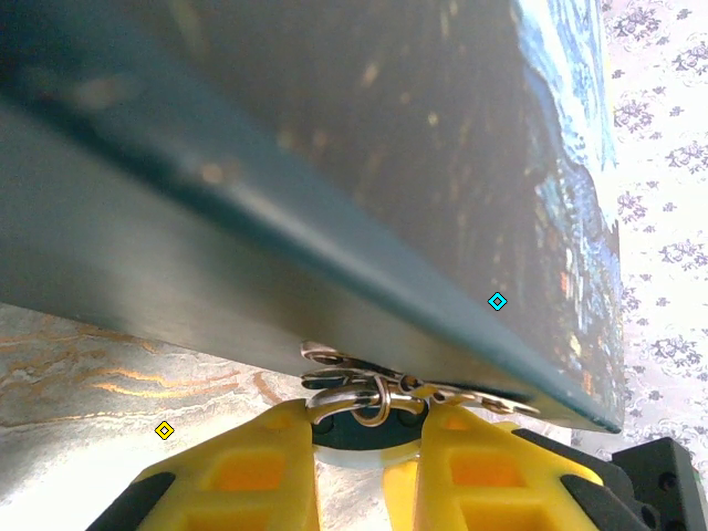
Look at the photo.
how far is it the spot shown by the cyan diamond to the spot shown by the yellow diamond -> 9.4 centimeters
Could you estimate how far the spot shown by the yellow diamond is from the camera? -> 11.0 centimeters
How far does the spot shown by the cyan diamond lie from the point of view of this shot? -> 5.7 centimeters
